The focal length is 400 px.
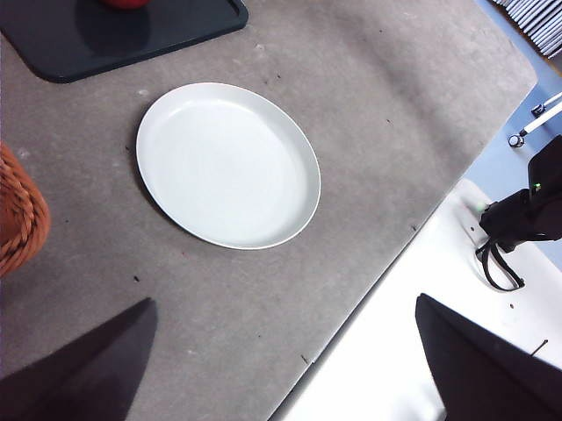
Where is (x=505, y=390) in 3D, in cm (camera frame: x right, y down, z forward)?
(4.3, 3.6, 7.9)

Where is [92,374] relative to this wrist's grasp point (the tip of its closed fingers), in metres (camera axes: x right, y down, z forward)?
(-0.044, 0.007, -0.034)

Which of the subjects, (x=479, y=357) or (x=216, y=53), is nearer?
(x=479, y=357)

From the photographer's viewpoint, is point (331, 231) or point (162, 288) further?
point (331, 231)

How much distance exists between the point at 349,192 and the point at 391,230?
6.8cm

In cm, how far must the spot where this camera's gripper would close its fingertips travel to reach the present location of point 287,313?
25.4

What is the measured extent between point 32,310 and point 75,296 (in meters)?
0.027

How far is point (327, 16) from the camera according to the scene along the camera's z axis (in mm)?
598

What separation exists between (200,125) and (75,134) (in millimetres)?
115

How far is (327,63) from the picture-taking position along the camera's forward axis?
55.2 centimetres

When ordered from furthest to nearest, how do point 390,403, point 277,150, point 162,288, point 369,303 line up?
point 277,150 > point 369,303 > point 390,403 > point 162,288

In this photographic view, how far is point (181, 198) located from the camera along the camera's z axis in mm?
367

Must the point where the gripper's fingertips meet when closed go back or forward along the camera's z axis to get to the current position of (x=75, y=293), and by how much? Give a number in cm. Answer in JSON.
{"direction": "forward", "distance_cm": 17.6}

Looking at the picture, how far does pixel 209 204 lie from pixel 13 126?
0.560ft

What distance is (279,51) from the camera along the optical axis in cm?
51.8

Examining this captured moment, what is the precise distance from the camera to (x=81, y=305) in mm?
298

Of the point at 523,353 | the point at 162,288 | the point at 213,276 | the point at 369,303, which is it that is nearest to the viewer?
the point at 523,353

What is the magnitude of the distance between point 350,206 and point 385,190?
0.214ft

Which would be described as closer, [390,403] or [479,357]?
[479,357]

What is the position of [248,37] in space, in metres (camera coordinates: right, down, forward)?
(-0.049, -0.218, 0.503)

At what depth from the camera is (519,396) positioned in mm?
75

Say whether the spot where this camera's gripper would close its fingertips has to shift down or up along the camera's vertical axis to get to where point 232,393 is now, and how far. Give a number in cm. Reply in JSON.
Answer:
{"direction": "down", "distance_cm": 11.6}

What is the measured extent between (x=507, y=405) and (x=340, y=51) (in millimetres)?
567

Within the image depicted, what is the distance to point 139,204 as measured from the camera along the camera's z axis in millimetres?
349

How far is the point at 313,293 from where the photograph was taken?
1.281 ft

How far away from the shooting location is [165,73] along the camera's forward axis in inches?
16.57

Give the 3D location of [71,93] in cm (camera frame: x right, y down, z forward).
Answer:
(-19.6, -10.7, 36.3)
